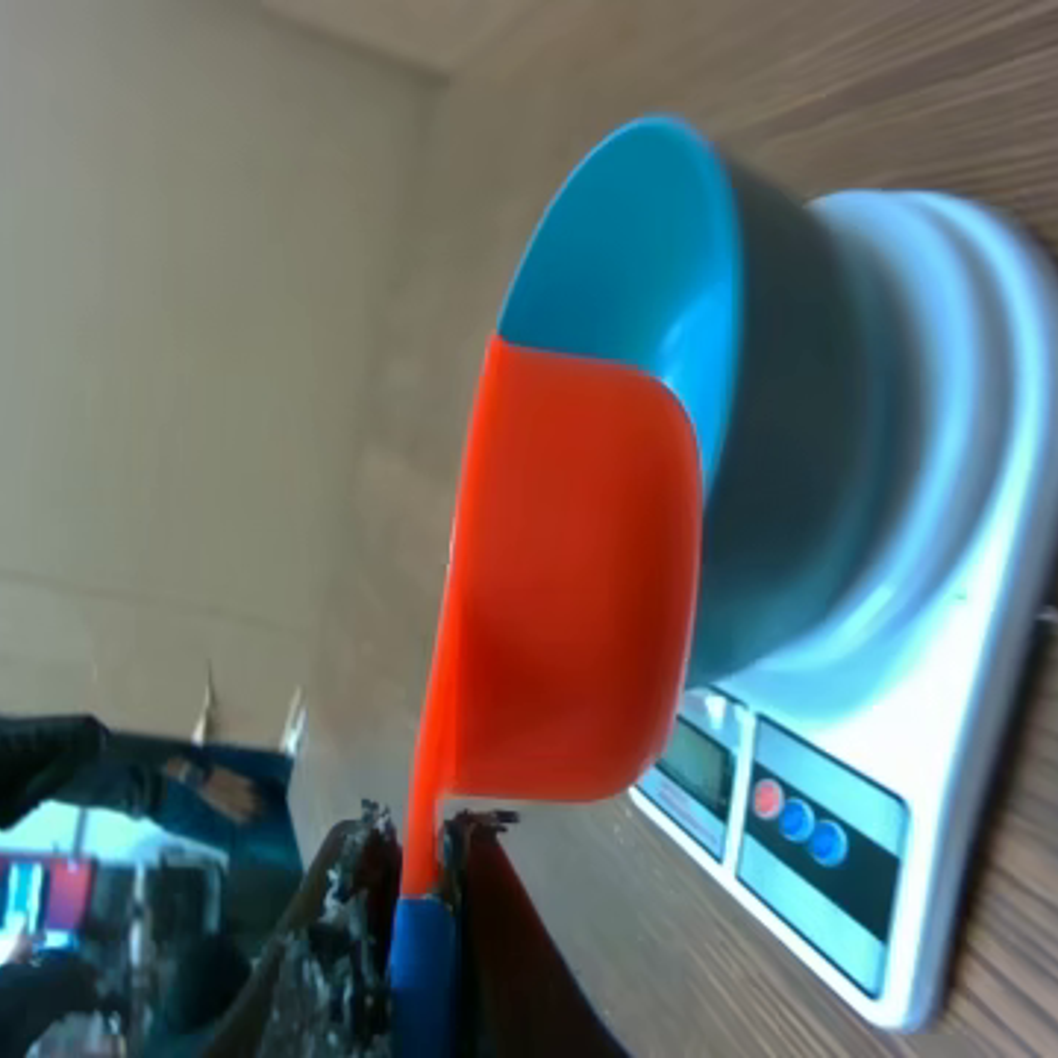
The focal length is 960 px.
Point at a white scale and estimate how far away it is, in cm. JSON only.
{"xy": [812, 789], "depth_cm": 27.2}
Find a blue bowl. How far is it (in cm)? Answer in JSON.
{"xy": [680, 280], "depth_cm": 32.1}
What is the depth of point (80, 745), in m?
0.369
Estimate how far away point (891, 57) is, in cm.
32.6
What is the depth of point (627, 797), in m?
0.400
